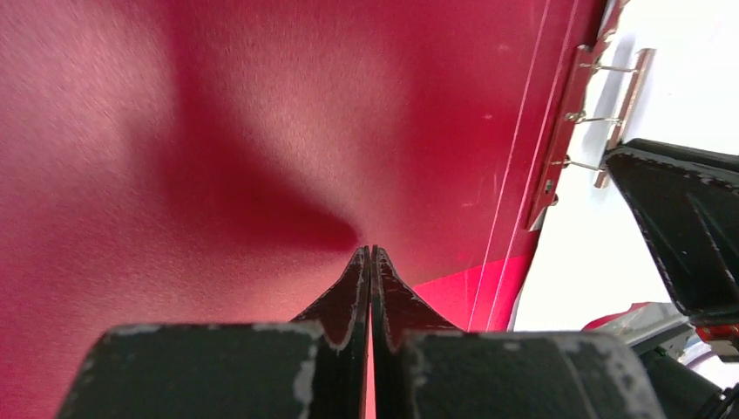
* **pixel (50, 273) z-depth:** 11.2 centimeters.
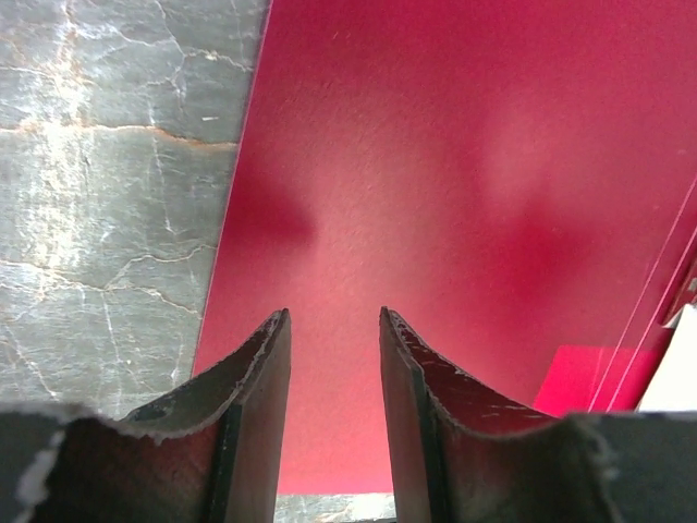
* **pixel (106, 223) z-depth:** 15.9 centimeters.
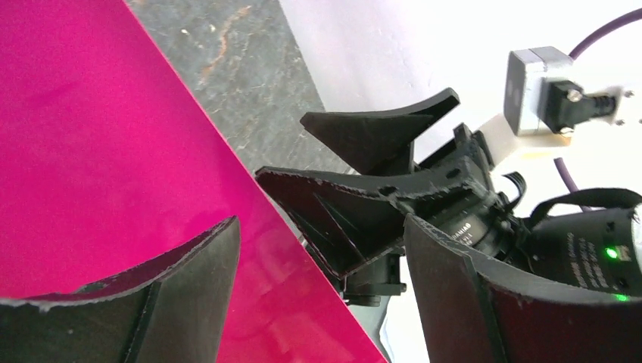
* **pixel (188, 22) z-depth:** 39.6 centimeters.
